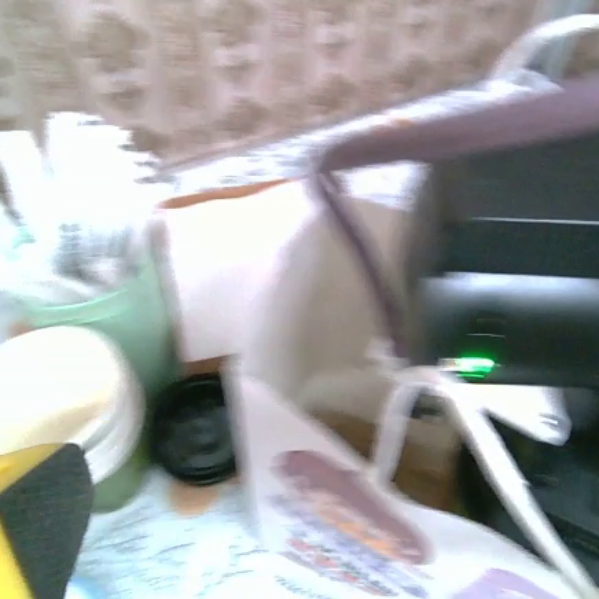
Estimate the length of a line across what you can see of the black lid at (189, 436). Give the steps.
True size ≈ 8.6 cm
Endpoints: (181, 380), (196, 484)
Apparent size = √((196 - 181)² + (484 - 380)²) = 105 px
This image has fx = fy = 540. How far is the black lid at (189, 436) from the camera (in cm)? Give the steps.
Distance = focal length · true size / apparent size = 540 · 8.6 / 105 = 44.2 cm
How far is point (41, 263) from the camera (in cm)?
31.8
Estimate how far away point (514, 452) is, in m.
0.213
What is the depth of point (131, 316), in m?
0.391
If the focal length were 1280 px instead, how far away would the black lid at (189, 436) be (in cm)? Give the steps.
Distance = focal length · true size / apparent size = 1280 · 8.6 / 105 = 104.8 cm
